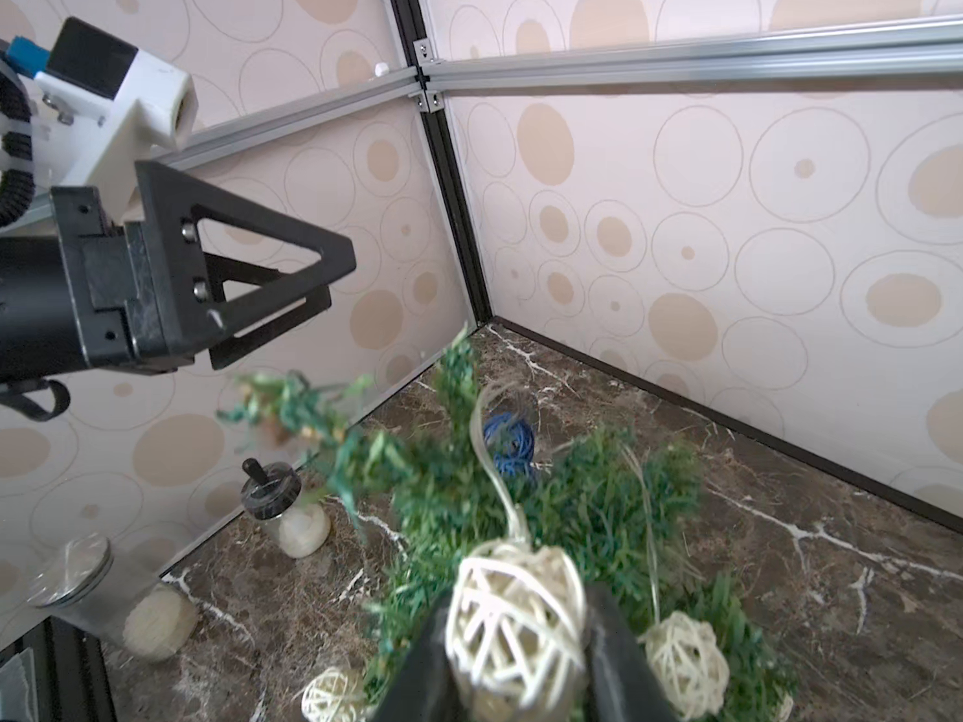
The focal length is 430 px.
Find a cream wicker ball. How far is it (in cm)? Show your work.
Pixel: (517, 615)
Opposite edges: (444, 641), (582, 645)
Size in the image = sqrt((582 - 444)^2 + (645 - 641)^2) = 138 px
Physical size: about 2.4 cm
Distance from the camera = focal length * physical size / size in the image = 430 * 2.4 / 138 = 7.5 cm
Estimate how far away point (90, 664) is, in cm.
51.1
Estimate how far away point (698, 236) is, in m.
0.544
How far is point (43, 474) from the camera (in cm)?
51.2
